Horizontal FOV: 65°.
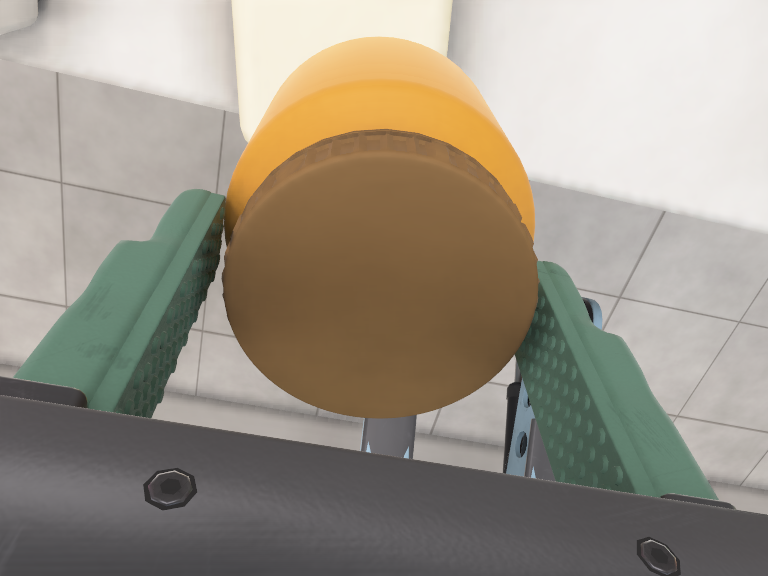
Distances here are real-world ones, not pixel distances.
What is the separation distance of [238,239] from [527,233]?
5.6 cm

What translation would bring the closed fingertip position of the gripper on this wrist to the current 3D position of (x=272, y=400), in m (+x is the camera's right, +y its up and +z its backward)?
(-0.274, -0.286, -1.349)

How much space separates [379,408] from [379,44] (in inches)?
3.82

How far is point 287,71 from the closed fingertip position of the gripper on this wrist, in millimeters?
220

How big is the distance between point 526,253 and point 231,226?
6.7 centimetres

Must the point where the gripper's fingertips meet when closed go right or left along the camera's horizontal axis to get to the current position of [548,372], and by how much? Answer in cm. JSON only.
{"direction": "right", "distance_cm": 3.7}

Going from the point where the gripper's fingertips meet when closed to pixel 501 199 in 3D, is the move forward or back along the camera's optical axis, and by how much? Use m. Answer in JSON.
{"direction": "back", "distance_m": 0.040}

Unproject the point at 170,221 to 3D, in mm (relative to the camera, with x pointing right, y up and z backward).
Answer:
(-44, 14, -125)

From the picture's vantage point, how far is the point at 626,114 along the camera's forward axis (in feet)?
1.311

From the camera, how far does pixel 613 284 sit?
133.9 cm

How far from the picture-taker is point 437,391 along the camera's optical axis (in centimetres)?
13.6

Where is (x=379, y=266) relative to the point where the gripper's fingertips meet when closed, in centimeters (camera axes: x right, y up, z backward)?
(0.2, -0.2, 3.4)

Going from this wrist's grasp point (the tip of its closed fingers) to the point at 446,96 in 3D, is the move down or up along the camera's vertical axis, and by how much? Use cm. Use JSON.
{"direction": "up", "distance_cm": 3.4}

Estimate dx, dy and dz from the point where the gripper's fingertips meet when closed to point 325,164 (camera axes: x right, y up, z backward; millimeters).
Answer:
(-8, 15, 45)

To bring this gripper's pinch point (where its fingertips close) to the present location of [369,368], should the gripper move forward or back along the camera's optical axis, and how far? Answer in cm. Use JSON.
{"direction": "back", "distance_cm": 2.0}

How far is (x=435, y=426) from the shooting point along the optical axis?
1.555m

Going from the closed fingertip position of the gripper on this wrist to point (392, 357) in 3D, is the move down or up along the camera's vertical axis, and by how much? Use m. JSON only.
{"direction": "down", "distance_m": 0.022}

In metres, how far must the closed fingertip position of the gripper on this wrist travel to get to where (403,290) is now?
0.032

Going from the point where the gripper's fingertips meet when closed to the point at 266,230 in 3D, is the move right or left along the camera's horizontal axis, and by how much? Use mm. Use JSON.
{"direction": "left", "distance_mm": 20}

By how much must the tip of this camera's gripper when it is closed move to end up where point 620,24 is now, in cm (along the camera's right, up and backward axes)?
(14.8, 15.5, -21.8)
